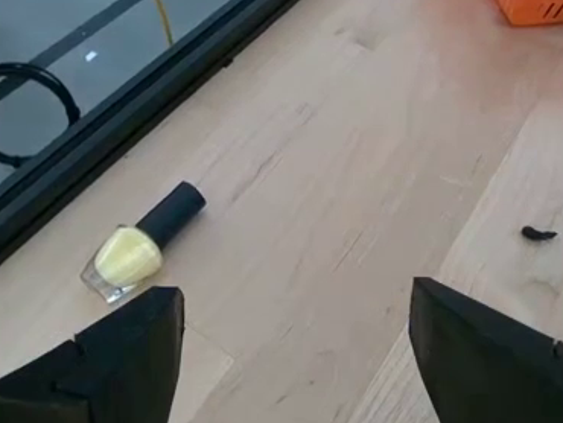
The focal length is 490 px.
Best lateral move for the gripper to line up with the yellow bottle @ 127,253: left.
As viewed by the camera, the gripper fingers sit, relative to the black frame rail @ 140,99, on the right.
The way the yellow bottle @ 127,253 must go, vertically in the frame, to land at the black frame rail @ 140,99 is up.
